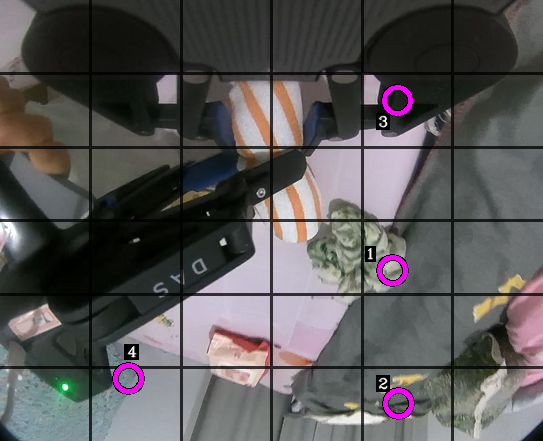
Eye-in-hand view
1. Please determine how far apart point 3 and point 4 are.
~221.8 cm
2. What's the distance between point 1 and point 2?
~61.5 cm
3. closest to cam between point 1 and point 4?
Point 1
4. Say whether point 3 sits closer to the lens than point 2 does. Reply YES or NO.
YES
